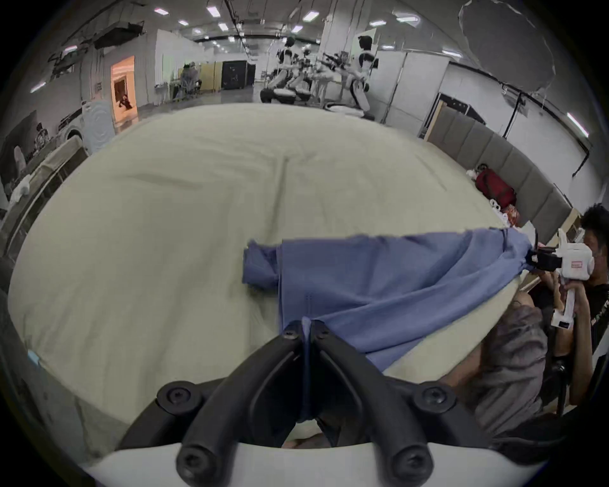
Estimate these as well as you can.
### Which is the far one, the spot at (347, 272) or the spot at (422, 168)?
The spot at (422, 168), I'd say.

### Next, the distance between the spot at (158, 262) and the spot at (422, 168).
Best guess: 68 centimeters.

### in the picture how much farther away the spot at (259, 244) is than the spot at (163, 329)
About 7 centimeters further away.

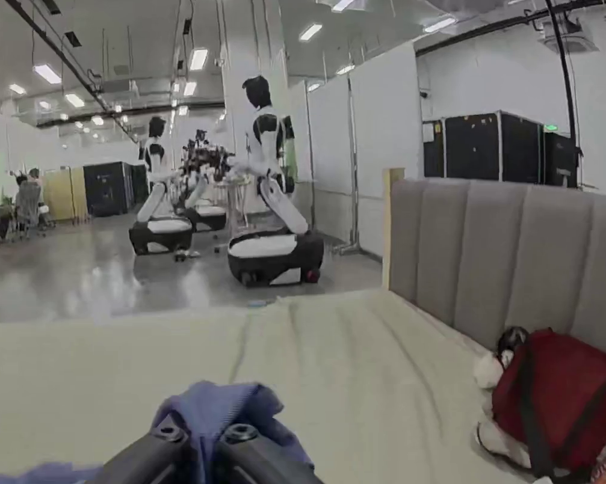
### Which is the far one, the spot at (121, 246) or the spot at (230, 329)?
The spot at (121, 246), I'd say.

### Next, the distance between the spot at (377, 215) and the spot at (39, 468).
Best guess: 298 centimeters.

### in the picture how much farther away the spot at (98, 188) is than the spot at (377, 215)
About 376 centimeters further away.

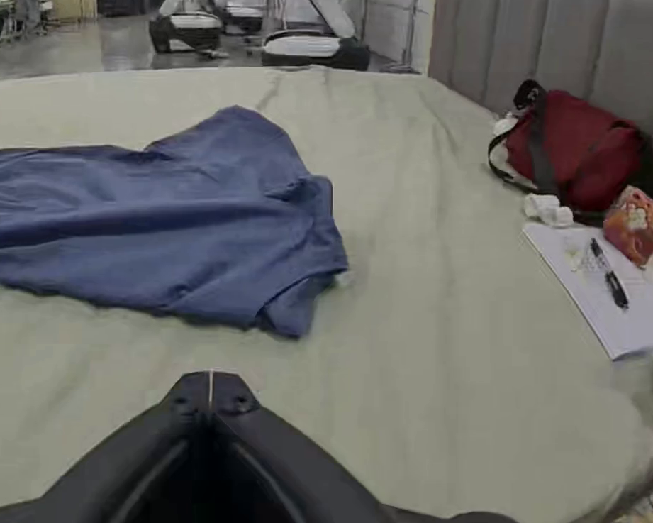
### Which is the far one, the spot at (396, 64) or the spot at (144, 160)?
The spot at (396, 64), I'd say.

### Next, the distance between the spot at (144, 160) and the spot at (388, 161).
Best guess: 34 centimeters.

### in the picture how much farther away the spot at (354, 277) is than the spot at (118, 389)
About 13 centimeters further away.

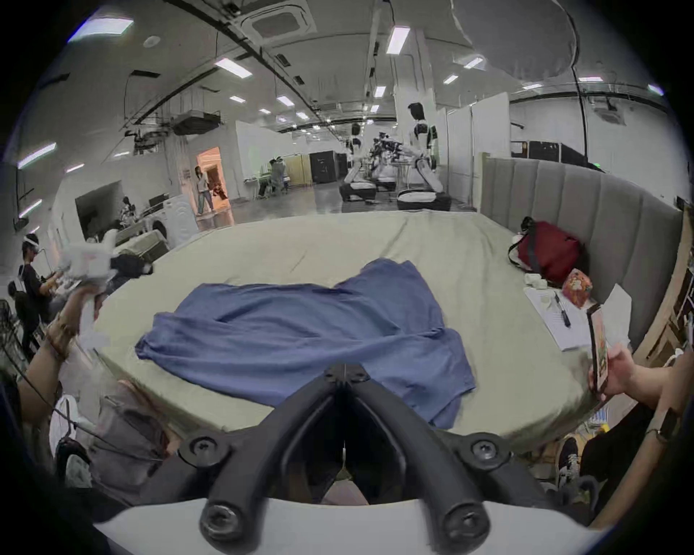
### Which is the far one, the spot at (264, 227) or the spot at (290, 162)?
The spot at (290, 162), I'd say.

### Next, the distance between the spot at (515, 325) and the spot at (361, 295).
Best guess: 33 centimeters.

### in the picture how much farther away the spot at (486, 249) is than the spot at (220, 343)
About 28 centimeters further away.

